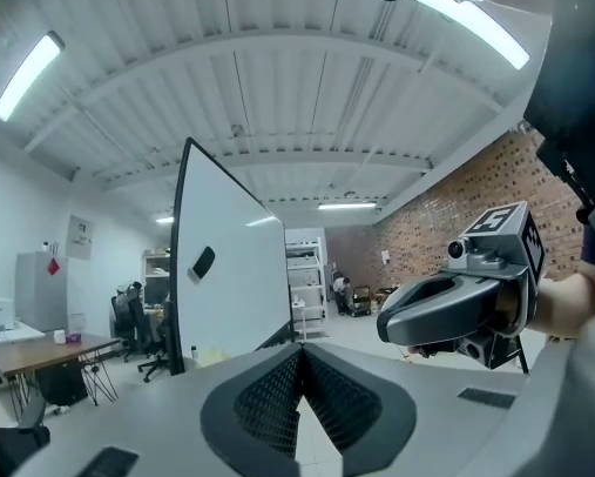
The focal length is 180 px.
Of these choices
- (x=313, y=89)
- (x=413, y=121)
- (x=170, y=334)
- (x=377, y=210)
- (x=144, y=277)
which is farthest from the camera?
(x=377, y=210)

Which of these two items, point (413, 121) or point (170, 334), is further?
point (413, 121)

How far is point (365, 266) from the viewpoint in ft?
15.811

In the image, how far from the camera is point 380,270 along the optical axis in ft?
14.254

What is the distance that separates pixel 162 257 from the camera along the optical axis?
330.0 centimetres

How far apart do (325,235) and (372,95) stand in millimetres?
3712

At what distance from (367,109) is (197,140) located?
207.1cm

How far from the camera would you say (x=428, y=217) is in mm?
2702

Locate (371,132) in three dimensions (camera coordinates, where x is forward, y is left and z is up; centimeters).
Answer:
(205.5, -95.7, 141.1)

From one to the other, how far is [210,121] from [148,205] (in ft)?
9.204

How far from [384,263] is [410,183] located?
2.023 meters

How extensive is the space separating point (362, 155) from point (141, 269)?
15.275 feet

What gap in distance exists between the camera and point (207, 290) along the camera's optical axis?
575 mm

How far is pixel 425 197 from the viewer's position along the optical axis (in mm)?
2749

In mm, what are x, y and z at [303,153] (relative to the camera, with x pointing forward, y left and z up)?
(2389, -78, 1205)

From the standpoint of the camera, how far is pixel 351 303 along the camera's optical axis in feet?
15.557

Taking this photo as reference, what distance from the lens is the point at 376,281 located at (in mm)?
4585

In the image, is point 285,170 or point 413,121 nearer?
point 413,121

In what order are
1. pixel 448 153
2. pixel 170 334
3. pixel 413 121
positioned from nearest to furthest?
pixel 170 334, pixel 413 121, pixel 448 153

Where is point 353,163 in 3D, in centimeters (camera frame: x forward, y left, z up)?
(244.0, -81.5, 110.1)

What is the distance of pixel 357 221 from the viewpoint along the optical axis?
13.943 feet

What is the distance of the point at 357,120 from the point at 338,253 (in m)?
3.562
